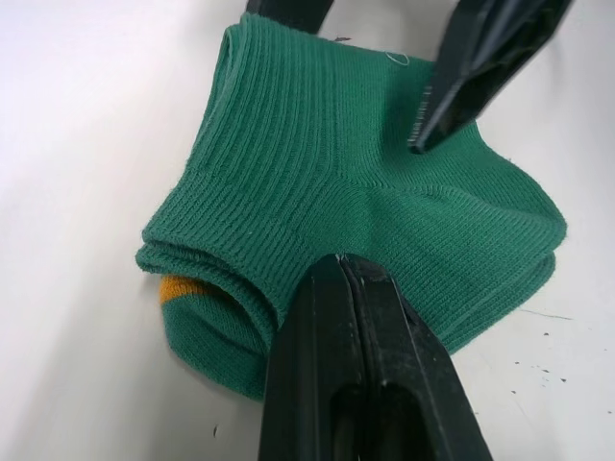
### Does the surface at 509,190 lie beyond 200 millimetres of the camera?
No

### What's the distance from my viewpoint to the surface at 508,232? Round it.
I'd estimate 10 centimetres.

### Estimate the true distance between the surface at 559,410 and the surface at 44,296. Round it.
Around 14 centimetres.

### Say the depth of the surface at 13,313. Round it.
10 centimetres or so.

